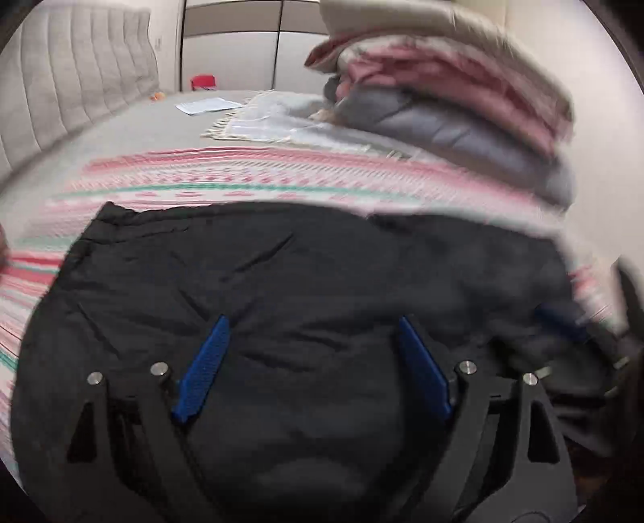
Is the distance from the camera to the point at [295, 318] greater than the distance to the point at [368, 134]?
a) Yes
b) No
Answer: b
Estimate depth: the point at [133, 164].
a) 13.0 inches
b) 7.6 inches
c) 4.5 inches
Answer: a
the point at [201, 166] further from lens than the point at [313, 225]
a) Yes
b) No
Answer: a
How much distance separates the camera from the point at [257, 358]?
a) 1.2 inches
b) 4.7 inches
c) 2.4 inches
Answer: b
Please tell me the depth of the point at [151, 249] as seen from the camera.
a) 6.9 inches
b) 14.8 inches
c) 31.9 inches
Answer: a
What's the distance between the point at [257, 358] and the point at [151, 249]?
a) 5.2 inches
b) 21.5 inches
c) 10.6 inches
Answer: a
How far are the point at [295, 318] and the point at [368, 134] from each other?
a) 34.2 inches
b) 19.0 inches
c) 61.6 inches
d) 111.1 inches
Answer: b
